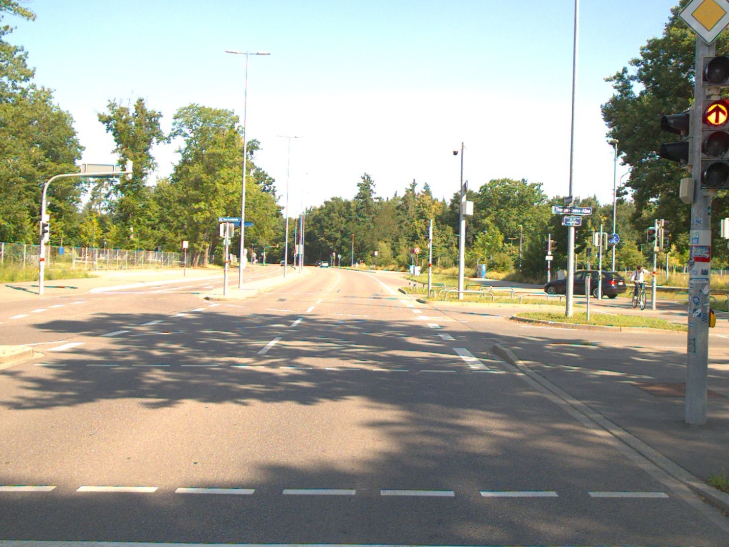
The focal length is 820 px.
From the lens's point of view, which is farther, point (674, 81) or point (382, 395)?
point (674, 81)

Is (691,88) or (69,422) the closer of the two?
(69,422)

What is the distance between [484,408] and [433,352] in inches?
216

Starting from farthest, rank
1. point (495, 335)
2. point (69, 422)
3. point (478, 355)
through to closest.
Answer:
point (495, 335)
point (478, 355)
point (69, 422)

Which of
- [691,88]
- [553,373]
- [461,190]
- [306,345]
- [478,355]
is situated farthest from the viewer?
[691,88]

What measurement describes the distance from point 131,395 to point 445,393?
141 inches

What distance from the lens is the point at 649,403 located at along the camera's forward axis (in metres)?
9.02

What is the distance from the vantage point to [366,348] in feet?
48.5

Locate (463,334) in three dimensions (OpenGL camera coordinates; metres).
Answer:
(2.16, -1.28, -17.89)

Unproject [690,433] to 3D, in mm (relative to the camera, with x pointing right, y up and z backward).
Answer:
(2964, -1387, -7405)

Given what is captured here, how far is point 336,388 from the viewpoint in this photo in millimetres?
10082

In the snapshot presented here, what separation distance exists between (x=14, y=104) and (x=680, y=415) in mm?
56251

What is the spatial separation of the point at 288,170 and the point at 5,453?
68.7 m

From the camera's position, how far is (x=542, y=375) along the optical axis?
37.2 ft

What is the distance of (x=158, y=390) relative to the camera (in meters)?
9.77

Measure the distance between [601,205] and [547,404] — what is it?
15.3m

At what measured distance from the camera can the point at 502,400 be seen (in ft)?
30.5

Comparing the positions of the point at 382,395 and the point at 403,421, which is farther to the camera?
the point at 382,395

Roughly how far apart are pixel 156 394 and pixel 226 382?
1039 mm

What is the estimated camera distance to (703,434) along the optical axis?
738 centimetres

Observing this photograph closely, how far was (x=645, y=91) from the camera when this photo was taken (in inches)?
2220

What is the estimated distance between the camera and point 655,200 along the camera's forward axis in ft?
166

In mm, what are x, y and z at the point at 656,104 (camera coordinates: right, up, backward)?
(17956, 9870, -49911)
